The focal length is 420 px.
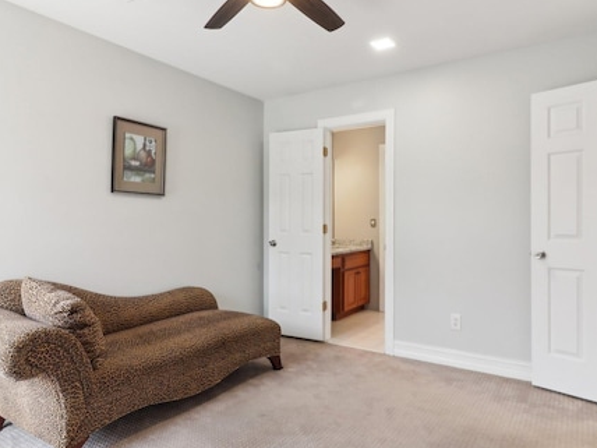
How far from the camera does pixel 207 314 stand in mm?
3226

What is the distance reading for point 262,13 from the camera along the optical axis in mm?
2602

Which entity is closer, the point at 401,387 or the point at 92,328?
the point at 92,328

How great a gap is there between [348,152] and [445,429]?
4037 millimetres

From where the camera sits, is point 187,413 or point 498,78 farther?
point 498,78

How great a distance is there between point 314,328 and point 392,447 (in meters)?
1.96

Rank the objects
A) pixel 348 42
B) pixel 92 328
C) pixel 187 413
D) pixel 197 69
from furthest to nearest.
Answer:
1. pixel 197 69
2. pixel 348 42
3. pixel 187 413
4. pixel 92 328

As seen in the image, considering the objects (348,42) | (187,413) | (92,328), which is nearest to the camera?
(92,328)

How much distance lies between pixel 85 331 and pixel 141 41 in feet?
6.78

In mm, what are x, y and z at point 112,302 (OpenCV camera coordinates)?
(-1269, 535, 2890)

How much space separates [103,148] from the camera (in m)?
3.02

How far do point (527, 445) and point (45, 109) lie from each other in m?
3.36

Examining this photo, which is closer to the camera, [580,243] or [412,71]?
[580,243]

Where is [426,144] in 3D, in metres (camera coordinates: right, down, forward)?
(1.06, -0.65, 3.47)

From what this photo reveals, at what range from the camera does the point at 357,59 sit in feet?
10.8

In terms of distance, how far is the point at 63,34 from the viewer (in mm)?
2782

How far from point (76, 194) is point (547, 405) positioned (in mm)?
3327

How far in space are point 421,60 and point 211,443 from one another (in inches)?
119

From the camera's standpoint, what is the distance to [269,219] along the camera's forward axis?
4320 mm

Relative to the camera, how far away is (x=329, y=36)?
2914mm

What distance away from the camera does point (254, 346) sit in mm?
3037

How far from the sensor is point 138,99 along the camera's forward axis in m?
3.25

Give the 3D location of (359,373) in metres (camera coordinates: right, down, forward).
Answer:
(0.46, 1.13, 3.16)
